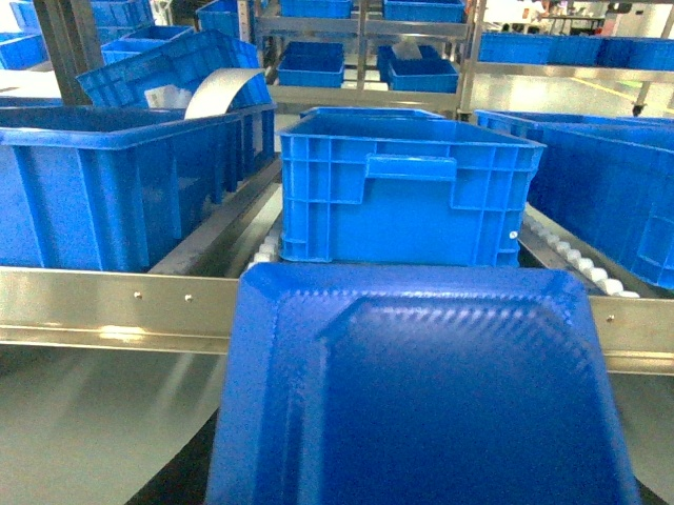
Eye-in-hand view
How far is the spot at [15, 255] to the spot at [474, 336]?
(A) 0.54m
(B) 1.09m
(A) 0.54m

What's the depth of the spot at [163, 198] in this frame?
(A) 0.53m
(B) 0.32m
(A) 0.53m

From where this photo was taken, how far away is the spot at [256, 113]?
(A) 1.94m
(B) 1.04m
(B) 1.04m

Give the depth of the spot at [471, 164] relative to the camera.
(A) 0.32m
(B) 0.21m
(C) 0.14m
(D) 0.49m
(D) 0.49m

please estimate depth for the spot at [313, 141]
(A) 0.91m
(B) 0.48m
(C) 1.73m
(B) 0.48m

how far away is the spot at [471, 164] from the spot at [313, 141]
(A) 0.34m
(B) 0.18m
(B) 0.18m

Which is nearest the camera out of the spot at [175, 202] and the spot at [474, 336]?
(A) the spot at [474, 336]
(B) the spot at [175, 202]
(A) the spot at [474, 336]

